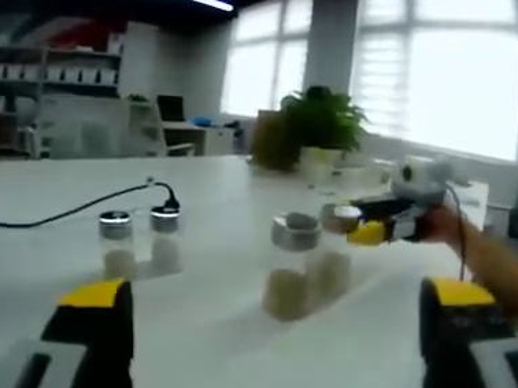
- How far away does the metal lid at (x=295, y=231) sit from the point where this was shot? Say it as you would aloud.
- twenty-nine centimetres
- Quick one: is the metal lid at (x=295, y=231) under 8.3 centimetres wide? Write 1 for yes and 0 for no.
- 1
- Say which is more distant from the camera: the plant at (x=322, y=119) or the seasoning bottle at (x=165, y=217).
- the plant
